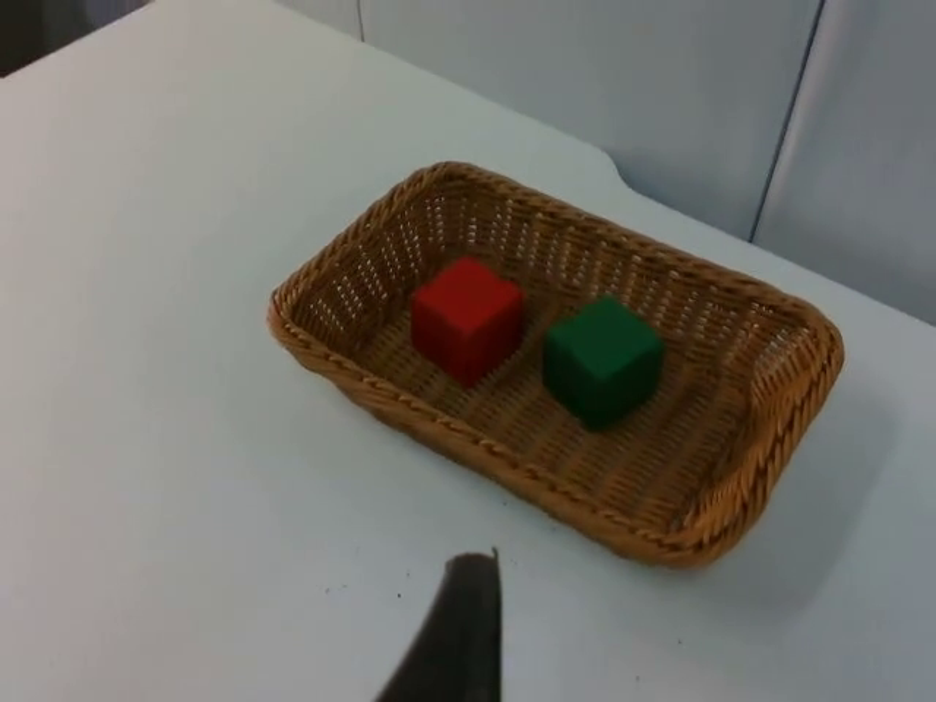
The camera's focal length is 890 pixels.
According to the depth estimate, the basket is 0.425 meters from the camera.
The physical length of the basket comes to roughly 0.293 meters.
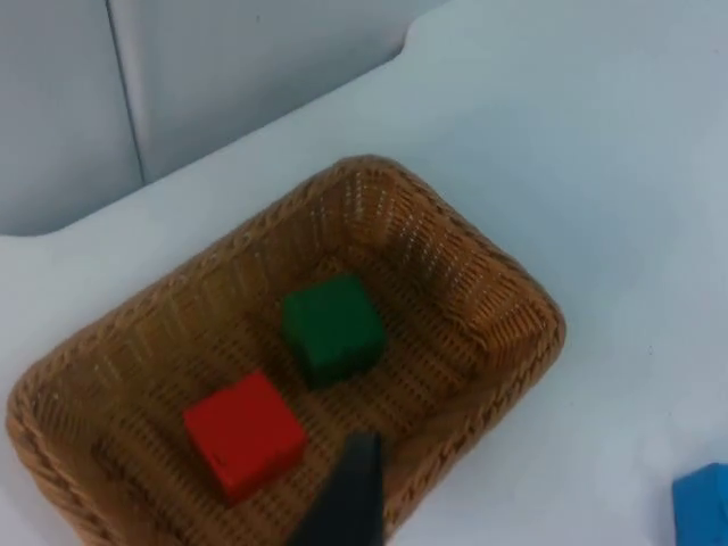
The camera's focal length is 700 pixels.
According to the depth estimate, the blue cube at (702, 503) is 0.429 meters from the camera.
